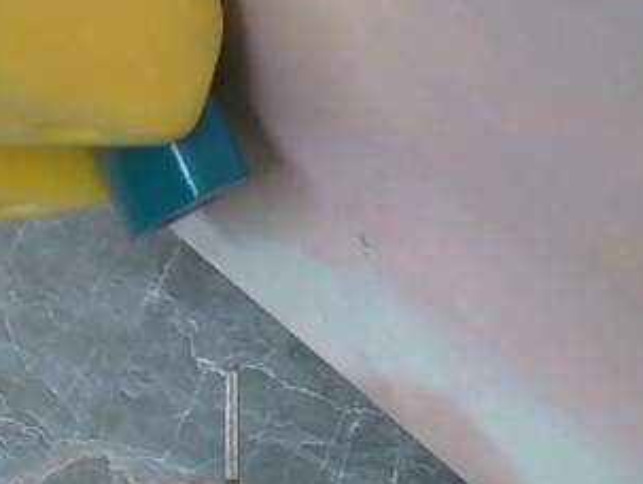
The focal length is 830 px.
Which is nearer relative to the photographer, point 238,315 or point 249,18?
point 249,18

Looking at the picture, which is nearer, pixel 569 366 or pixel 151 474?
pixel 569 366

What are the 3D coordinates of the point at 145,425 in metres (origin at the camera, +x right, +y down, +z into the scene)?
(-0.041, 0.043, 0.191)

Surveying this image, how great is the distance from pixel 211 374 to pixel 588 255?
5.23 inches

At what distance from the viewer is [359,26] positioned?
0.076 m

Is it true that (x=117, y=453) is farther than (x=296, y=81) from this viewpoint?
Yes

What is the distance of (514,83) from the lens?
0.067 meters

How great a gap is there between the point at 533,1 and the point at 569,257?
0.078 feet

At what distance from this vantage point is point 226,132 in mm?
83

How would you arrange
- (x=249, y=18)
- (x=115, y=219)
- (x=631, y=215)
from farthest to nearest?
(x=115, y=219), (x=249, y=18), (x=631, y=215)

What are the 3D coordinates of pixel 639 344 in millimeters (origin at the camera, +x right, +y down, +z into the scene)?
(28, 9, 75)

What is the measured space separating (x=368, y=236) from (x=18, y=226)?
163 millimetres

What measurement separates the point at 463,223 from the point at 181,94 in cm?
3.0

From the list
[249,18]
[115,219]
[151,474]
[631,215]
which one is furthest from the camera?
[115,219]

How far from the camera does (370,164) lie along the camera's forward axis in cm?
8.7

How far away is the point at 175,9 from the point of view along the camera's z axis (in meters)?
0.075

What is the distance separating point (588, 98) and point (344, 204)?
0.037m

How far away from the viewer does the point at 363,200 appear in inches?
3.64

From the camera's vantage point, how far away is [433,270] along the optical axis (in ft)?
0.298

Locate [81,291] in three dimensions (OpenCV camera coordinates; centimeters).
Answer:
(-6.3, 1.3, 21.4)

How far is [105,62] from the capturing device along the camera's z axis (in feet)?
0.222

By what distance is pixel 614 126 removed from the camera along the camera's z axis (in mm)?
63

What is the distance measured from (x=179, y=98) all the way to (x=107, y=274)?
0.146 meters
